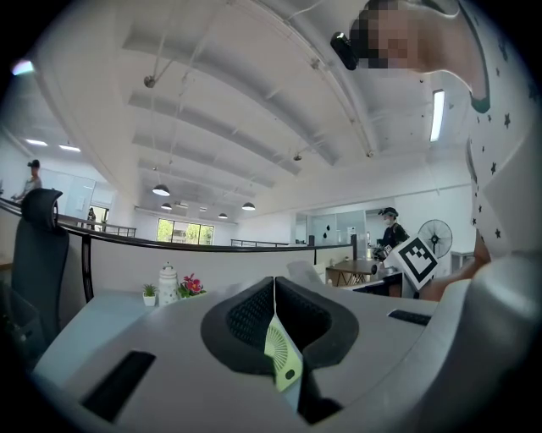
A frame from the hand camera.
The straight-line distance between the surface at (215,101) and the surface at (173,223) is 15.8 ft.
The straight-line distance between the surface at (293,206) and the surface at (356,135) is 10.3 ft.
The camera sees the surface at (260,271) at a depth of 2.9 ft.
